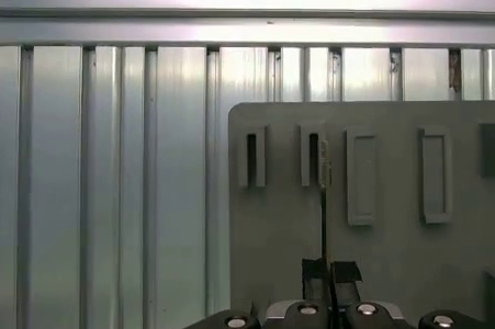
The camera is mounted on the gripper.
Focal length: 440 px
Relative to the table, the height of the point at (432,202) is 0.7 inches.
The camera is 11.1 inches above the table.
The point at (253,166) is 0.9 inches above the table.
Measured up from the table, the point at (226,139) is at 0.0 inches.
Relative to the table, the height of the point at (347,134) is 0.7 inches.
